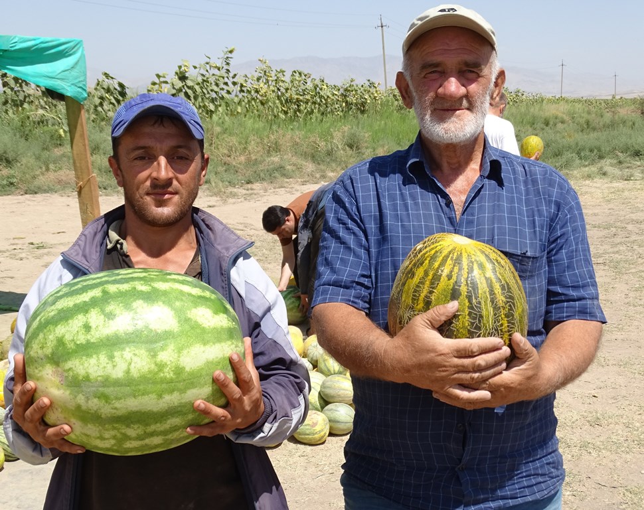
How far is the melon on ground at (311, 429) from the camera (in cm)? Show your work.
Endpoints: (322, 412), (302, 443)
True span ≈ 28.0 cm
Apparent span = sqrt((322 - 302)^2 + (443 - 412)^2) = 37 px
Focal length ≈ 640 px
Distance from the camera = focal length * true span / apparent span = 640 * 28.0 / 37 = 484.3 cm
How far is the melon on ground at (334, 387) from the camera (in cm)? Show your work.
Endpoints: (319, 389), (353, 389)
True span ≈ 27.5 cm
Apparent span = 353 - 319 = 34 px
Distance from the camera = focal length * true span / apparent span = 640 * 27.5 / 34 = 517.6 cm
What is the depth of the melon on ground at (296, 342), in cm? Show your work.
Endpoints: (293, 325), (301, 356)
True span ≈ 30.2 cm
Apparent span = sqrt((301 - 293)^2 + (356 - 325)^2) = 32 px
Distance from the camera = focal length * true span / apparent span = 640 * 30.2 / 32 = 604.0 cm
